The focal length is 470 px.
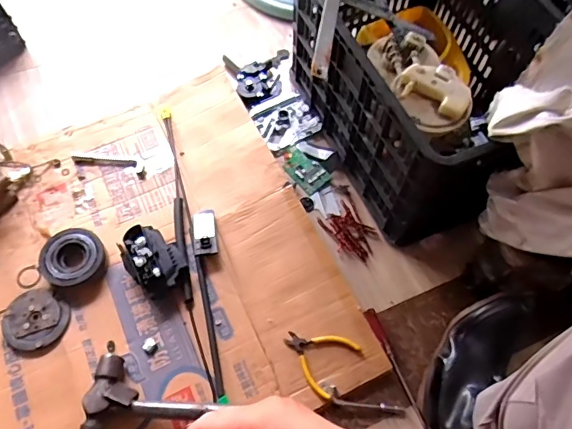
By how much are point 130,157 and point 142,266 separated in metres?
0.267

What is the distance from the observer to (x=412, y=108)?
0.682 m

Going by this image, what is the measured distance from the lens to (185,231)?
85.2 centimetres

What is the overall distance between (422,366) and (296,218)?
0.322 m

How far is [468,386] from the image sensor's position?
69.5cm

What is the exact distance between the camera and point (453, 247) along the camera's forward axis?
0.859m

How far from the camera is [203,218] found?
2.807 feet

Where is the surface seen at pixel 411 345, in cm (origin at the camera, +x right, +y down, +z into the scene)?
(20.8, 21.8, 78.5)

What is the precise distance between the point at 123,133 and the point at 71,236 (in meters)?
0.252

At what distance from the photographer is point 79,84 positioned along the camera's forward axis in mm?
1053

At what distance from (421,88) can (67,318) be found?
0.666 m

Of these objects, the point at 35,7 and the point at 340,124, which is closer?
the point at 340,124

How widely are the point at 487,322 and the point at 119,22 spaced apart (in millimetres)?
1071

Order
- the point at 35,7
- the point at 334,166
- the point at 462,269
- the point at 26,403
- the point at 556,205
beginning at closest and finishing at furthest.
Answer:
the point at 556,205
the point at 26,403
the point at 462,269
the point at 334,166
the point at 35,7

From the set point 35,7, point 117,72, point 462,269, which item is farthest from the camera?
point 35,7

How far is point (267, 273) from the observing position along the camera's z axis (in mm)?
806

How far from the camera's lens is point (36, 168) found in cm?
92.3

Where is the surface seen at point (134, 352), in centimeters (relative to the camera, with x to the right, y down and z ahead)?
(-24.6, 22.3, 76.5)

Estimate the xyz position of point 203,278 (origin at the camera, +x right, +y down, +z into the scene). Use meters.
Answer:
(-0.143, 0.110, 0.813)

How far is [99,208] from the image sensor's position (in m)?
0.887

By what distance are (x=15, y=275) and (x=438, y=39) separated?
0.910m

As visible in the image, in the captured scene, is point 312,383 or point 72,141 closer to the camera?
point 312,383
